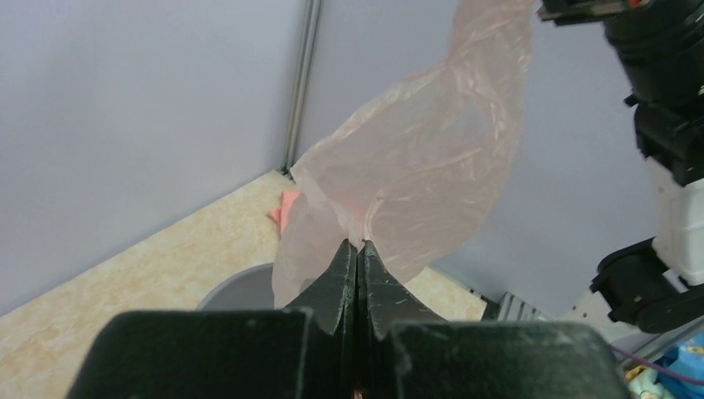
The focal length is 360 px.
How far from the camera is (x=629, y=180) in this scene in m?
0.688

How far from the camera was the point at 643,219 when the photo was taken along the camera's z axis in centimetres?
70.3

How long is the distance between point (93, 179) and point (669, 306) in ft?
2.856

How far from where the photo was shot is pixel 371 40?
2.729 feet

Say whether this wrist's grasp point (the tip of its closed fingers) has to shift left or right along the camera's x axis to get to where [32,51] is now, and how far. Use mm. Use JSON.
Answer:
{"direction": "left", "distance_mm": 425}

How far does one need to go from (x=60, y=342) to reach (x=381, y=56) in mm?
828

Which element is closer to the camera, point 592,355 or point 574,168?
point 592,355

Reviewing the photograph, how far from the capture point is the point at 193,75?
689mm

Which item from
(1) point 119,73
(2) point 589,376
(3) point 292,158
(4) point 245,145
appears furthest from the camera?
(3) point 292,158

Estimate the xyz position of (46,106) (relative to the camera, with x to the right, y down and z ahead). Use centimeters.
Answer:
(-44.6, -13.3, 50.7)

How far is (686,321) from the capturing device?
1.419ft

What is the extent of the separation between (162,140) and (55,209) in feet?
0.689

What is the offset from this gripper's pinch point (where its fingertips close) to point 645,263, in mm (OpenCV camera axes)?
(373, 63, 311)

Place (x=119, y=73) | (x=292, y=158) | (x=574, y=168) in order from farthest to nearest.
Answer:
(x=292, y=158)
(x=574, y=168)
(x=119, y=73)

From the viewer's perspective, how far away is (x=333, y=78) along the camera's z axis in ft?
3.051

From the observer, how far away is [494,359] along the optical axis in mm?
30

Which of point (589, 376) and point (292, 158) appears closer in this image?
point (589, 376)

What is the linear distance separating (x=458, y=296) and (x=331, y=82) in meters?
0.631

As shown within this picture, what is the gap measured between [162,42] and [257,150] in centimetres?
40.7

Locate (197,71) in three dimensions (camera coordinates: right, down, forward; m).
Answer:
(-0.312, -0.248, 0.692)

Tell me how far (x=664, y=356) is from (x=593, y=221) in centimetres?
33.8

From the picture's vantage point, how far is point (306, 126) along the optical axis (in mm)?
1044

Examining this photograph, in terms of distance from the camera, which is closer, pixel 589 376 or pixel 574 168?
pixel 589 376

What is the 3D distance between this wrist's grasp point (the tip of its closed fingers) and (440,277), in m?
0.813

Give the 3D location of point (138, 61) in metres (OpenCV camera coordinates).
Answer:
(-0.362, -0.227, 0.585)

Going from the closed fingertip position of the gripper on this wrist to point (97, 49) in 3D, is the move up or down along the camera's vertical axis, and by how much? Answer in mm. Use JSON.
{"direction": "up", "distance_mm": 241}

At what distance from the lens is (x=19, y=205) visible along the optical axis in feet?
1.775
